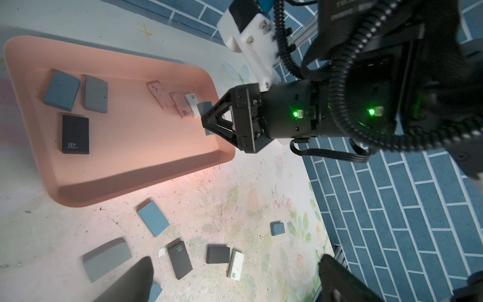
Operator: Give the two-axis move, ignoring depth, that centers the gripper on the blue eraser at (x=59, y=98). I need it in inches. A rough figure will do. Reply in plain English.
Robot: About 9 inches left and 2 inches up.
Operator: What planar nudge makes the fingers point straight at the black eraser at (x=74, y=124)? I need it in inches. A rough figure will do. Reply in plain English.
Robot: 8 inches left and 1 inch up in the gripper's frame.
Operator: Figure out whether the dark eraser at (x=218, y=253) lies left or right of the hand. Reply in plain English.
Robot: Left, as far as I can tell.
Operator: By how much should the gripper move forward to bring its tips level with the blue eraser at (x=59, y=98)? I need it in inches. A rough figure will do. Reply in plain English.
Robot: 6 inches or so.
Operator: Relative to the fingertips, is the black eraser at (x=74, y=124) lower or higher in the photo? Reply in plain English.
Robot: In the photo, the black eraser at (x=74, y=124) appears higher than the fingertips.
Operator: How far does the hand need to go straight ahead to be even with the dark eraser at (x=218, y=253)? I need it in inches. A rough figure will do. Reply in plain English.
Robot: Approximately 6 inches.
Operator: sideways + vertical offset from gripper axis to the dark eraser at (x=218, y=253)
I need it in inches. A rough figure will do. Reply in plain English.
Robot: The alignment correction needed for the dark eraser at (x=218, y=253) in the gripper's frame is 1 inch left and 7 inches down.
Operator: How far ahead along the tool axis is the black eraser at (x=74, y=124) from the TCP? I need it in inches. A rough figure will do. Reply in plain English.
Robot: Around 6 inches to go.
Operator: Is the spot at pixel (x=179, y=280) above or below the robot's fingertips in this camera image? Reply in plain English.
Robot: In the camera image, the spot at pixel (x=179, y=280) is below the robot's fingertips.
